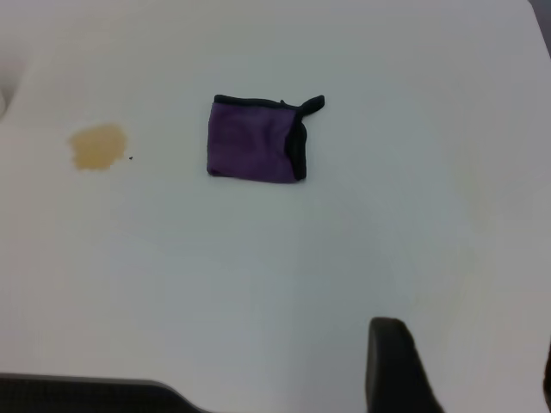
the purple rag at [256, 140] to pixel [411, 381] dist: 52 cm
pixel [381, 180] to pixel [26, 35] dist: 50 cm
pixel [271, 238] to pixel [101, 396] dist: 22 cm
